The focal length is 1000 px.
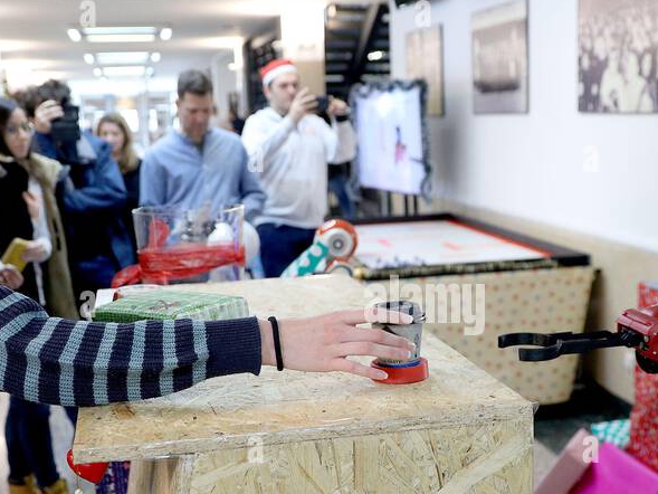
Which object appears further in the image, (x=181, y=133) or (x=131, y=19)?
(x=131, y=19)

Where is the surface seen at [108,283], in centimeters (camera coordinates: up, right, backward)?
(-17, -98, -461)

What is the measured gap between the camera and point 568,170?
18.1ft

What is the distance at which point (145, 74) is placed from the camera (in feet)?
83.3

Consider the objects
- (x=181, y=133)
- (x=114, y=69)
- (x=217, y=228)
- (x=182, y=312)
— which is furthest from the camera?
(x=114, y=69)

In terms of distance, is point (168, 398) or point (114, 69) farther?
point (114, 69)

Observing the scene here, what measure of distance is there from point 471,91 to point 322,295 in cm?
537

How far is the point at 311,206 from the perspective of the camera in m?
5.62

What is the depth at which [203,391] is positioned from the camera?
134 centimetres

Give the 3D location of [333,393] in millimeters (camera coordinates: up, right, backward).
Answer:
(-192, 6, -1307)

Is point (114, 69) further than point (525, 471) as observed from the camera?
Yes

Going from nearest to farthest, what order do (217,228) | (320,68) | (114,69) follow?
(217,228)
(320,68)
(114,69)

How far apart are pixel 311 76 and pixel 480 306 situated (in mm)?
7272

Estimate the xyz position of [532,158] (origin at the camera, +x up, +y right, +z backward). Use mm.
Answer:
(529, 1219, -6010)

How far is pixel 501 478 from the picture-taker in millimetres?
1236

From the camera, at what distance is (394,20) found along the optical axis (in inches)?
344

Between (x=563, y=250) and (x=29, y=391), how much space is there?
4200 mm

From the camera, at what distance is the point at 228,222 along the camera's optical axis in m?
2.68

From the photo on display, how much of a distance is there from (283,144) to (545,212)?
5.21ft

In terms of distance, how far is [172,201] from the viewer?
4.36 meters

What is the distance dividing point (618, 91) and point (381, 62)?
7.69m

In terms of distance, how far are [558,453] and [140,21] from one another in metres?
11.1

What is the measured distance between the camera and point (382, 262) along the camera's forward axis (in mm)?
5082
